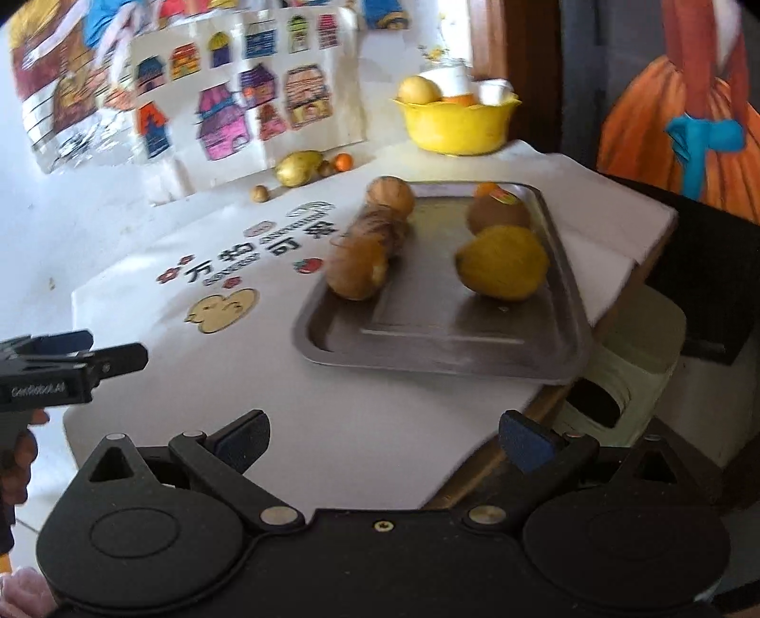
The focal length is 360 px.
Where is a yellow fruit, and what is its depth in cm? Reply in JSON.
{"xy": [505, 262], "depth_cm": 22.6}
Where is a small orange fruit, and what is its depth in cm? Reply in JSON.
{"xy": [344, 161], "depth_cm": 51.4}
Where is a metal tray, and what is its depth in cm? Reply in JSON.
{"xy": [426, 323], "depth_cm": 25.6}
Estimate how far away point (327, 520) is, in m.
0.054
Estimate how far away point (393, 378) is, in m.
0.220
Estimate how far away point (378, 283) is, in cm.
27.0
